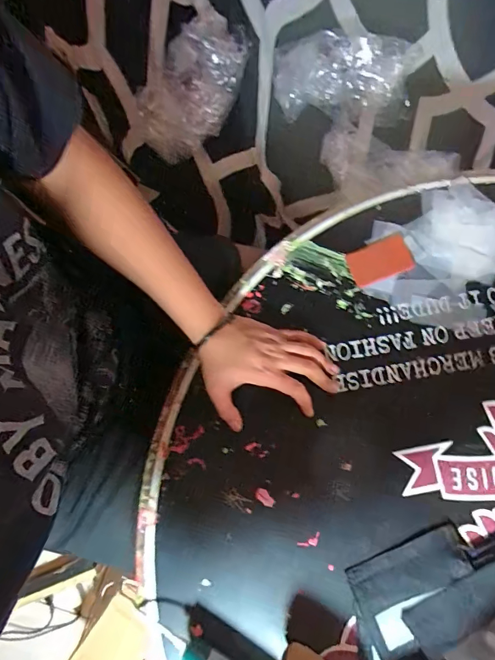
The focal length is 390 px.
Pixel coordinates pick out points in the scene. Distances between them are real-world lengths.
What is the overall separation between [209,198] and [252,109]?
21.7 centimetres

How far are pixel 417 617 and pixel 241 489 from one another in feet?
0.800

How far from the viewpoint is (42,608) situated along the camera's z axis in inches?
34.54

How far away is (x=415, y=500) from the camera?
45.0 centimetres

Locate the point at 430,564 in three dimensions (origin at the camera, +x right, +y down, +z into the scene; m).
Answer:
(0.214, 0.273, 0.420)

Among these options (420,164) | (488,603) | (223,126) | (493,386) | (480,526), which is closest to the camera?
(488,603)

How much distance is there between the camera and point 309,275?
0.551 meters

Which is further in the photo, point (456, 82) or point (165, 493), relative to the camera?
point (456, 82)

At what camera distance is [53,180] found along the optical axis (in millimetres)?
400

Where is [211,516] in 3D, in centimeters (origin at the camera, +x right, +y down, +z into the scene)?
(-4.3, 22.7, 46.1)

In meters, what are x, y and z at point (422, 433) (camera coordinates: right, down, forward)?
(0.223, 0.132, 0.475)

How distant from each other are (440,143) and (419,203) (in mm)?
539

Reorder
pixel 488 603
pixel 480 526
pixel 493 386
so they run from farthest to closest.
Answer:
pixel 493 386 → pixel 480 526 → pixel 488 603

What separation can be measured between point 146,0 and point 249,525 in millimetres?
1136

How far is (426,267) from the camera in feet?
1.778

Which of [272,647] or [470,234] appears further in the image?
[470,234]

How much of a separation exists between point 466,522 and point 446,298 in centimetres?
29.1

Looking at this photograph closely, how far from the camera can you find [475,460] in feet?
1.508

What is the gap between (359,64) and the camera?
89.0cm

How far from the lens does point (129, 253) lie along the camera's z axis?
1.461 feet

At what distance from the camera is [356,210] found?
570 mm

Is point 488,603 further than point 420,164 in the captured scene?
No

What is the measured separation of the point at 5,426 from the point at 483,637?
50.5 cm
